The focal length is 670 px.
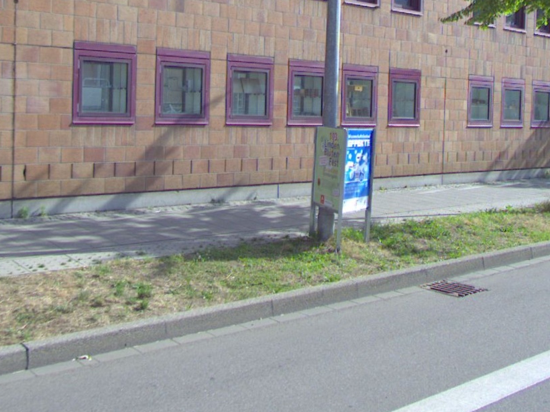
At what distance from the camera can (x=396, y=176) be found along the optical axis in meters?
12.3

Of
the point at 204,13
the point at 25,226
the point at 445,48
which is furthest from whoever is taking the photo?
the point at 445,48

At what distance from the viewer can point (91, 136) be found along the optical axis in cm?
840

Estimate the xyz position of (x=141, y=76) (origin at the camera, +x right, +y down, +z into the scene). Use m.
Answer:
(-1.80, -1.67, 8.76)

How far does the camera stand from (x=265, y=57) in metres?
10.0

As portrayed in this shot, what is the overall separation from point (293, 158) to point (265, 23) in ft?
6.92

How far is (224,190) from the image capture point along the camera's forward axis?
32.3 ft

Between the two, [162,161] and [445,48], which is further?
[445,48]

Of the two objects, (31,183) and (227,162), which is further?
(227,162)

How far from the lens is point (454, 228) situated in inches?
337

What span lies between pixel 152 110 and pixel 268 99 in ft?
6.69

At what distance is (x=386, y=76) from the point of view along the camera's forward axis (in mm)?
11852

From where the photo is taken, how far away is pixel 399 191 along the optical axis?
1151 centimetres

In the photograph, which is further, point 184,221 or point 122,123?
point 122,123

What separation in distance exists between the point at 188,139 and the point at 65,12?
2420 mm

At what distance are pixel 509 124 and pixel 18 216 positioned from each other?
10.6 metres

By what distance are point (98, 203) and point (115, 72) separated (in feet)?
5.85

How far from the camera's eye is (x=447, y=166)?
13.2 m

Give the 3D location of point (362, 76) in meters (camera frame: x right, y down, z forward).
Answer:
(1.56, -2.23, 11.89)

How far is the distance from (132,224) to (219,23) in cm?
334

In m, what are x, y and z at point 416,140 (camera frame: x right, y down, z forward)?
(2.61, -1.19, 12.57)

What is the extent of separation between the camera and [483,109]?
46.7 feet

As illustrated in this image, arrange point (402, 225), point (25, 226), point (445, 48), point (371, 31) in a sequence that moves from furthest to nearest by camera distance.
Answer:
point (445, 48), point (371, 31), point (402, 225), point (25, 226)
